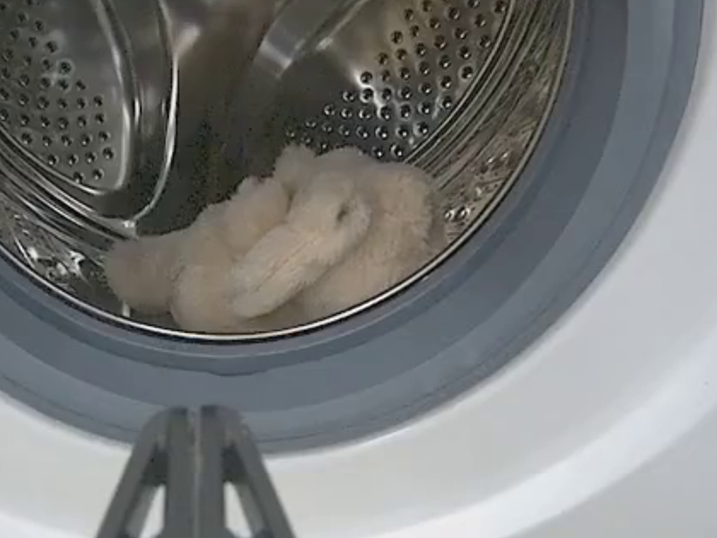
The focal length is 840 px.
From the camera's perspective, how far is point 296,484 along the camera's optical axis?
16.45 inches

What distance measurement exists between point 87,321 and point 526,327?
0.228m

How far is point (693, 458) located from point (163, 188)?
41.2cm

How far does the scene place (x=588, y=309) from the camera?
0.394 metres

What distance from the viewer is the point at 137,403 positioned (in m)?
0.384

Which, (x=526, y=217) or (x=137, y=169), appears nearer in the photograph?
(x=526, y=217)

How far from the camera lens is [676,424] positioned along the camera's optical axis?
1.339 feet

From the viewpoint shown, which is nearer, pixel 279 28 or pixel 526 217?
pixel 526 217

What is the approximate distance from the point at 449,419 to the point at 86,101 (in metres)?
0.360

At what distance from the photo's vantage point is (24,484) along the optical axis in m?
0.397

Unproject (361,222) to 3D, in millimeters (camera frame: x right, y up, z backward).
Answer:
(-1, 25, -487)

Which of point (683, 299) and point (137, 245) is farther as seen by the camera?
point (137, 245)

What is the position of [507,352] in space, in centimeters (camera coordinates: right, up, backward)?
(6.5, -3.9, -39.3)

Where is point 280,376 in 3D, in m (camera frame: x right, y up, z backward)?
(-0.041, -0.056, -0.431)

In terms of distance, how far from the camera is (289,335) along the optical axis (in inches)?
18.73

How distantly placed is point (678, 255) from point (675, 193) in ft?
0.095

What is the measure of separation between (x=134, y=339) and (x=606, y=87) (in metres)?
0.262

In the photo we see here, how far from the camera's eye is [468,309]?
403 millimetres

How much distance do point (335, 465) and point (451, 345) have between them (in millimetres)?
86

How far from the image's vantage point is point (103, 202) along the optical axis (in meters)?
0.616

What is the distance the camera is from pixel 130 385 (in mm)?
400
